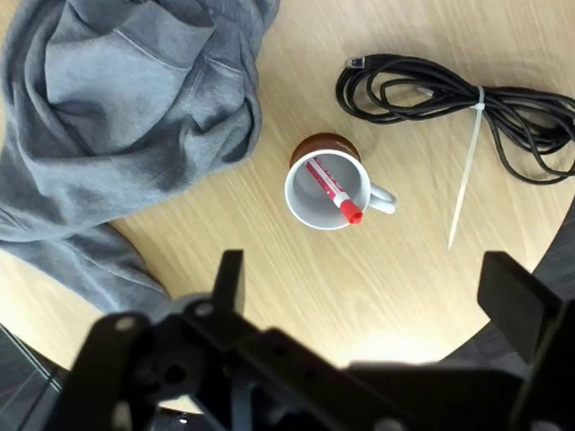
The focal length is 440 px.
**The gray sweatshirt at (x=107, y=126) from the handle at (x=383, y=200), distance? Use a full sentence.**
The vector from the gray sweatshirt at (x=107, y=126) to the handle at (x=383, y=200) has a length of 31.7 cm.

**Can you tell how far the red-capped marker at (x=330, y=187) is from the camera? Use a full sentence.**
The picture puts the red-capped marker at (x=330, y=187) at a depth of 49.6 cm.

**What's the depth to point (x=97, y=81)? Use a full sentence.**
The distance between the camera and point (x=97, y=81) comes out to 43.9 cm.

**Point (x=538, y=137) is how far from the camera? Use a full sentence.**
From the viewpoint of this photo, point (x=538, y=137) is 51.5 cm away.

